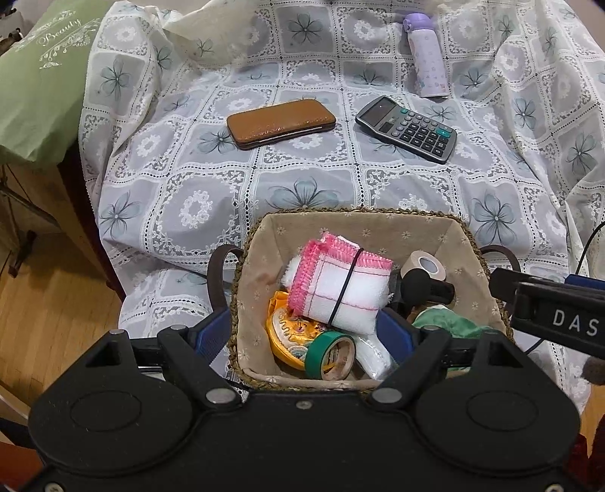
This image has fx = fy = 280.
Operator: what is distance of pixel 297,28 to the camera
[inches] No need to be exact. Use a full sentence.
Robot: In this image, the depth of pixel 297,28 is roughly 18 inches.
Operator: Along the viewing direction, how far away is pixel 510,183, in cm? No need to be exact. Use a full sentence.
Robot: From the lens, pixel 510,183 is about 31 centimeters away.
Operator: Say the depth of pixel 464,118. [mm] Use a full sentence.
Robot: Looking through the camera, pixel 464,118 is about 432 millimeters away.
